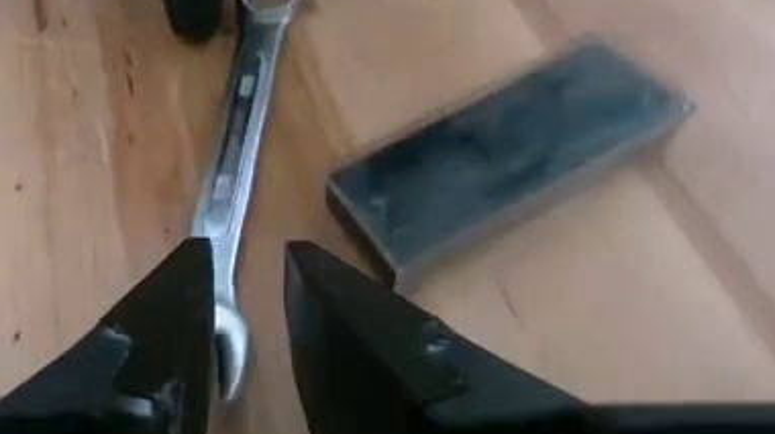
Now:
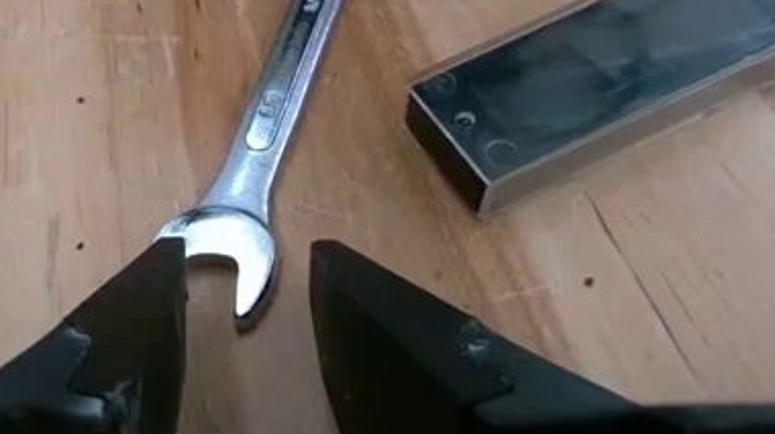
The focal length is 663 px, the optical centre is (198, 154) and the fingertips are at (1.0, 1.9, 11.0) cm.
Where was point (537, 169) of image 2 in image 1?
[443, 252]
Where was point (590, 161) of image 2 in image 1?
[491, 242]
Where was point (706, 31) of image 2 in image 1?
[590, 118]
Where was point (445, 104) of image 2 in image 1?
[359, 192]
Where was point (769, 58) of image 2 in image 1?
[645, 141]
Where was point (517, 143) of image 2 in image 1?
[423, 228]
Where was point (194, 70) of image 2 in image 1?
[128, 155]
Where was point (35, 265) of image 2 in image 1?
out of view
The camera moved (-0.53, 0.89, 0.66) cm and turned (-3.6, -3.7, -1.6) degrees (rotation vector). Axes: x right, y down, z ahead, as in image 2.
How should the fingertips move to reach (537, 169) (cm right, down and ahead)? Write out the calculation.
Match in image 1: (443, 252)
Lens distortion: small
Without the rotation = (443, 252) rotated by (3.6, 3.7, 1.6) degrees = (488, 219)
Parallax in y = 219 - 169 = 50 px
Pixels from centre = 219 - 154 = 65 px
Depth = (focal length * move down - pixels from centre * move ahead) / parallax = (663 * 0.89 - 65 * 0.66) / 50 = (590.07 - 42.9) / 50 = 547.17 / 50 = 10.9 cm
Right of the camera = (x - centre x) * depth / focal length = (537 - 198) * 10.9 / 663 = 5.6 cm
Down from the camera = (y - centre y) * depth / focal length = (169 - 154) * 10.9 / 663 = 0.2 cm
Offset = (right, down, depth) - fingertips = (5.6, 0.2, 10.9) - (1.0, 1.9, 11.0) = (4.6, -1.7, -0.1) cm
Would closing now pinch that exact spot? maybe
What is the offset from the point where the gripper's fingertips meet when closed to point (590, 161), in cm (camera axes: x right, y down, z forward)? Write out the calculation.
Match in image 1: (491, 242)
Lens distortion: small
Without the rotation = (491, 242) rotated by (3.6, 3.7, 1.6) degrees = (539, 211)
Parallax in x = 539 - 590 = -51 px
Pixels from centre = 539 - 198 = 341 px
Depth = (focal length * move right - pixels from centre * move ahead) / parallax = (663 * (-0.53) - 341 * 0.66) / (-51) = (-351.39 - 225.06) / (-51) = -576.45 / (-51) = 11.3 cm
Right of the camera = (x - centre x) * depth / focal length = (590 - 198) * 11.3 / 663 = 6.7 cm
Down from the camera = (y - centre y) * depth / focal length = (161 - 154) * 11.3 / 663 = 0.1 cm
Offset = (right, down, depth) - fingertips = (6.7, 0.1, 11.3) - (1.0, 1.9, 11.0) = (5.7, -1.8, 0.3) cm
Would closing now pinch that exact spot? no
